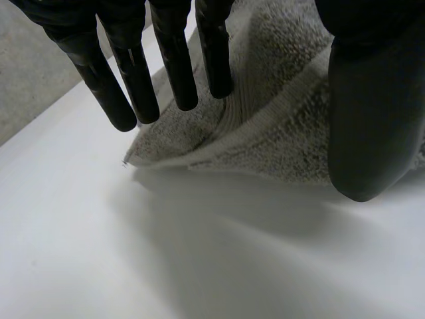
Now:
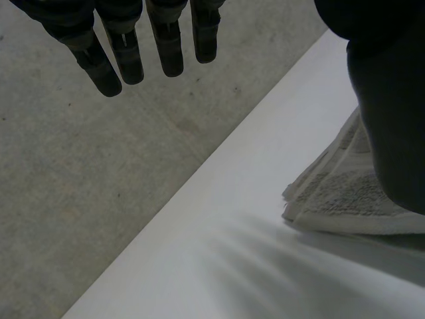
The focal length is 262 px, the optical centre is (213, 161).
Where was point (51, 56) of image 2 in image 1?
out of view
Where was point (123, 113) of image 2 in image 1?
out of view
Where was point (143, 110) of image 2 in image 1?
out of view
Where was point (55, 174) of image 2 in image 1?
out of view
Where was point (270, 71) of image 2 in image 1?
out of view
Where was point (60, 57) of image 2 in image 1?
out of view
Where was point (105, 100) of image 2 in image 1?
out of view
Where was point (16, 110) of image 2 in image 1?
out of view
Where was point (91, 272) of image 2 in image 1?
out of view
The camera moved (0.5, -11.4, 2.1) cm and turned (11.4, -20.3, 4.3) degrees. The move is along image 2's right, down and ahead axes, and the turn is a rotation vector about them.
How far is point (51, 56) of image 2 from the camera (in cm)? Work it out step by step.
Same point in image 1: out of view, so can't triangulate
Depth ≈ 55.2 cm
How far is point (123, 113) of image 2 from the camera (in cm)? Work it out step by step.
Same point in image 1: out of view, so can't triangulate
Depth ≈ 61.6 cm
